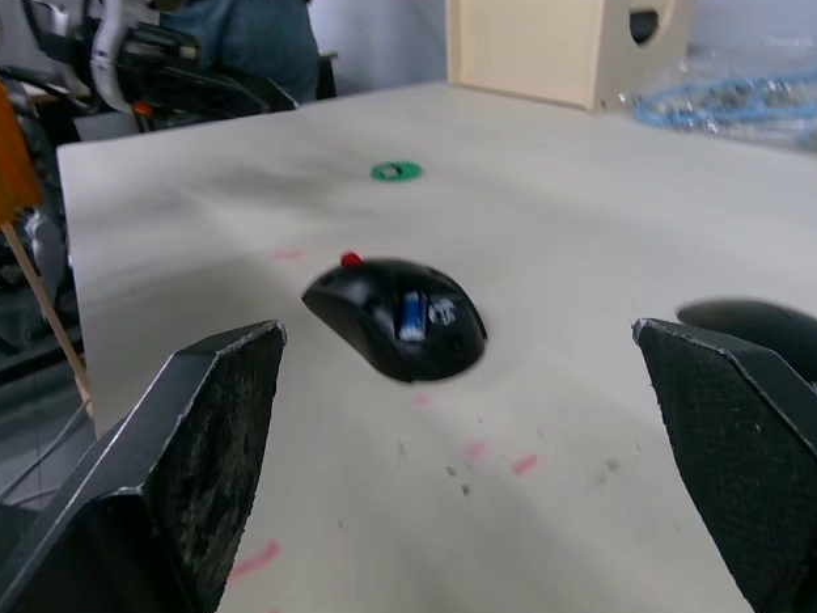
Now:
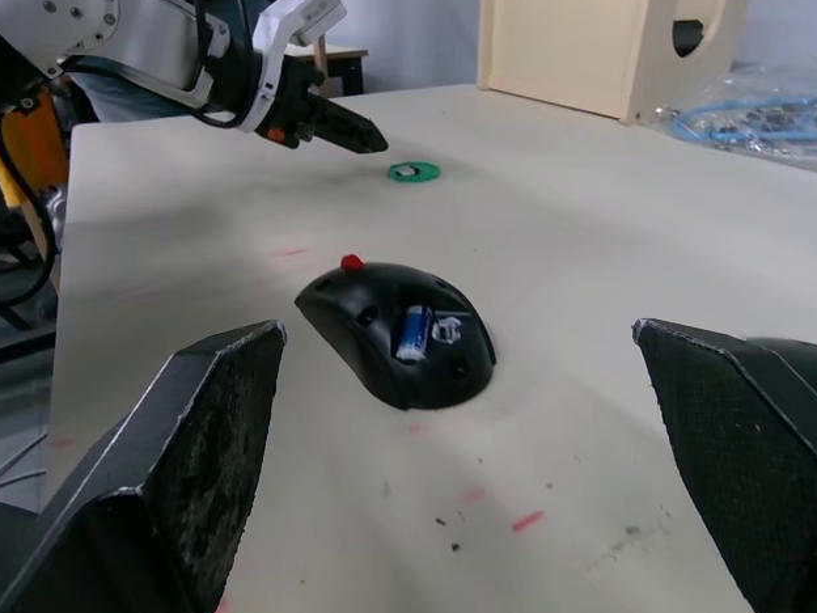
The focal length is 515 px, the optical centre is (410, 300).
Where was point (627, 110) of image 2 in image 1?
[593, 99]
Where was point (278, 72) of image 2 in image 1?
moved
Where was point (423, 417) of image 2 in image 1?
[426, 387]
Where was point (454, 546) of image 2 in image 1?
[465, 489]
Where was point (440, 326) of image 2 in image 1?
[436, 310]
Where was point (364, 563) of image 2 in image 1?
[389, 510]
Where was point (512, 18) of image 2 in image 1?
[478, 17]
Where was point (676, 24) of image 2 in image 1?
[632, 16]
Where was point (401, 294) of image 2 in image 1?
[399, 283]
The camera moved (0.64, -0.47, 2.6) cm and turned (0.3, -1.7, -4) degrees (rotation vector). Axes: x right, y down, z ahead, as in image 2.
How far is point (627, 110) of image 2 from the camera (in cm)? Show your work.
Same point in image 1: (593, 99)
Lens distortion: small
Without the rotation = (593, 99) rotated by (-0.3, 1.7, 4) degrees = (624, 114)
Shift in y = 114 - 110 = 4 px, too small to triangulate
Depth by eye ~ 57.0 cm
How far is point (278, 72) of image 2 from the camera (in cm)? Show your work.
Same point in image 1: it moved, so can't triangulate
Depth by eye ~ 35.2 cm
